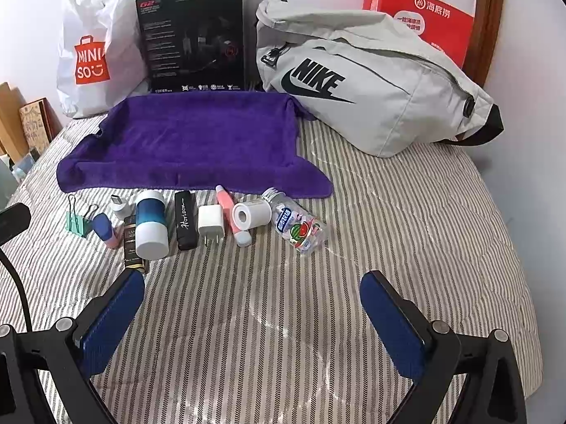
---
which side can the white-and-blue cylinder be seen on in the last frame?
left
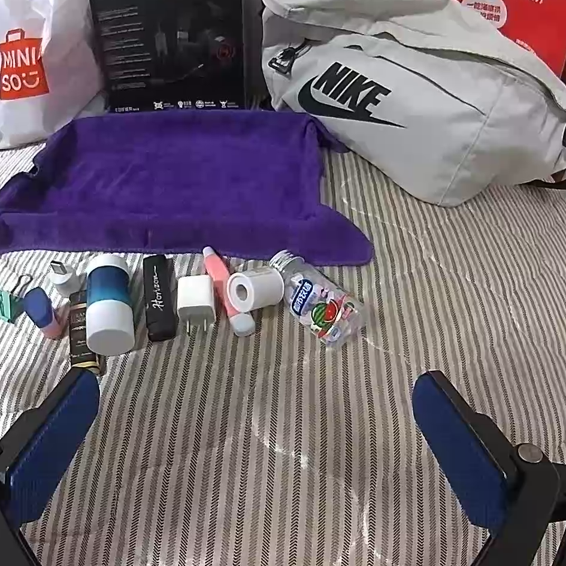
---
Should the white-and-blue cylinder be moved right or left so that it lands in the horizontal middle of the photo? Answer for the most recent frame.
right
